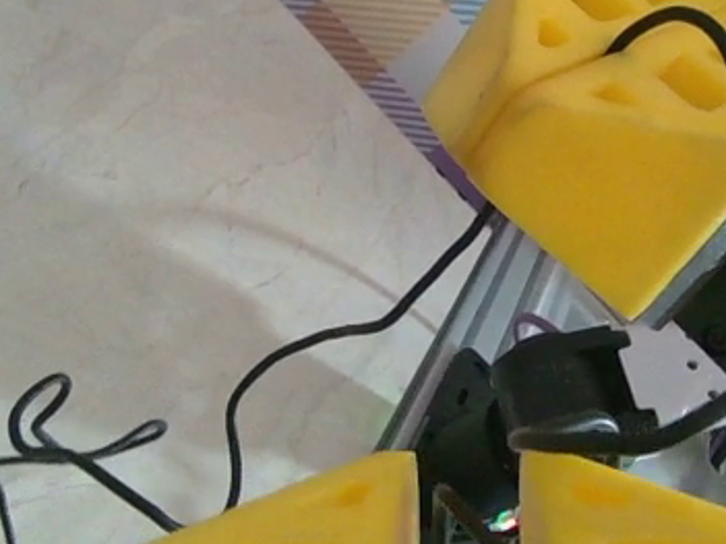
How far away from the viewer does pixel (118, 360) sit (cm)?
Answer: 43.2
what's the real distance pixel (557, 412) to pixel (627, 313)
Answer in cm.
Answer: 32.4
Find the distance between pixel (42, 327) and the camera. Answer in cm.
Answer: 41.5
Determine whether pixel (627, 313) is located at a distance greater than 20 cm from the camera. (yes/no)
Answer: No.
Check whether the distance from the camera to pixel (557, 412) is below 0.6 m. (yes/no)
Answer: Yes.
